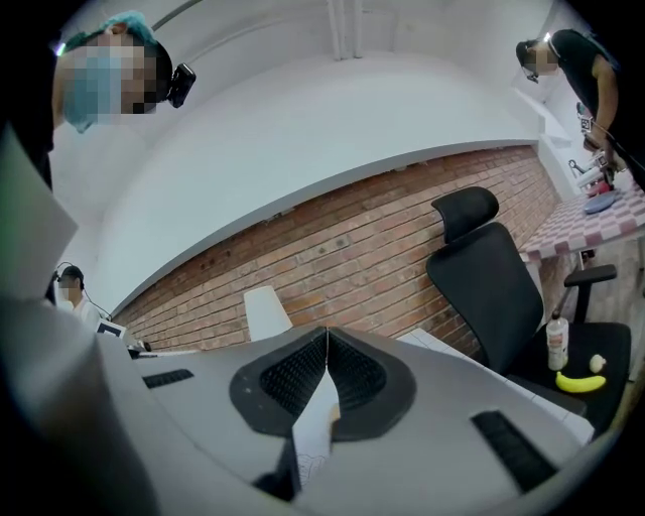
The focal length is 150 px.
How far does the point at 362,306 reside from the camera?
23.33 inches

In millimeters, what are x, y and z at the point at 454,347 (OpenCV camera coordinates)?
(578, 419, 505)

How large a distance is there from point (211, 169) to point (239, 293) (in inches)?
26.94

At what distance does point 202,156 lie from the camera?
688 mm

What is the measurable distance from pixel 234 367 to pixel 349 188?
0.750 meters

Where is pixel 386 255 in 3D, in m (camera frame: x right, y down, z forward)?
(0.254, 0.004, 0.619)

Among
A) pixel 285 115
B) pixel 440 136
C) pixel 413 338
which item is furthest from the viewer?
pixel 285 115

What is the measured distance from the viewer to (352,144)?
22.62 inches

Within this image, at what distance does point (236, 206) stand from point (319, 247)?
0.407 meters

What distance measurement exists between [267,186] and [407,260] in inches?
26.18

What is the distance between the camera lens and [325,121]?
621 millimetres

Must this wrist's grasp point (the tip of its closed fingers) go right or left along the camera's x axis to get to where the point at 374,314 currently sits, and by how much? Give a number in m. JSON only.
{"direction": "right", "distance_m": 0.203}

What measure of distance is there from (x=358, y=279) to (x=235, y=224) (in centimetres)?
57.7

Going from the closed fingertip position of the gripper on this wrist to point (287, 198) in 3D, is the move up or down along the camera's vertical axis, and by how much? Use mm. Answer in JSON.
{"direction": "up", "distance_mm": 282}

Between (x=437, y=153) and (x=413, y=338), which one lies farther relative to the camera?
(x=437, y=153)

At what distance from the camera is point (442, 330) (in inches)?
20.82

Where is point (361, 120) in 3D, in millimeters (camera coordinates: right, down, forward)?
(173, -663, 600)

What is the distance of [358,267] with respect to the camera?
62.3 cm

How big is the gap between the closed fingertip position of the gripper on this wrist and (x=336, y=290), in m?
0.522

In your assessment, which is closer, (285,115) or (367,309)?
(367,309)

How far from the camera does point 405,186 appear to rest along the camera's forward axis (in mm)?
663

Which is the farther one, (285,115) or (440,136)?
(285,115)

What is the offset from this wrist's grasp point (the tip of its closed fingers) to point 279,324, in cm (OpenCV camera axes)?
(-15.2, 18.4, 37.7)

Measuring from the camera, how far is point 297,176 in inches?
22.54

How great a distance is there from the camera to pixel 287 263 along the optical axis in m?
0.661

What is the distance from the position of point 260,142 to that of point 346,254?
70.9 centimetres

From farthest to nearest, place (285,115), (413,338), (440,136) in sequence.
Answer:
(285,115) → (440,136) → (413,338)
